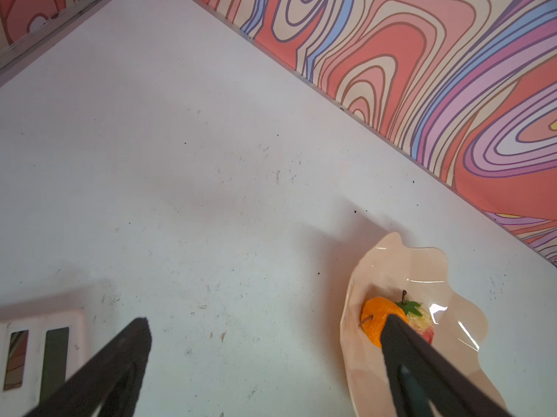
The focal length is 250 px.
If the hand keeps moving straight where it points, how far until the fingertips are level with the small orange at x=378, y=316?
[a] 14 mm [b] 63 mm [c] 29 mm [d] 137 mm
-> [d] 137 mm
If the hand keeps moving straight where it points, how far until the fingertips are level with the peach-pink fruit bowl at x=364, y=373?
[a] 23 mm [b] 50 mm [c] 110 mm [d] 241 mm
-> [c] 110 mm
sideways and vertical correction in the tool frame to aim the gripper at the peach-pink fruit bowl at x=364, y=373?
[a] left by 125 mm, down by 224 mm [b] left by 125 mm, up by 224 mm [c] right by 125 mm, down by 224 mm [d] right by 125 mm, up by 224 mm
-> [c] right by 125 mm, down by 224 mm
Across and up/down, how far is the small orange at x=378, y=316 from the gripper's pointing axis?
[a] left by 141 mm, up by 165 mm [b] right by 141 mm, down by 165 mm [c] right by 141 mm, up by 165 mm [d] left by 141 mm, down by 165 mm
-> [b] right by 141 mm, down by 165 mm
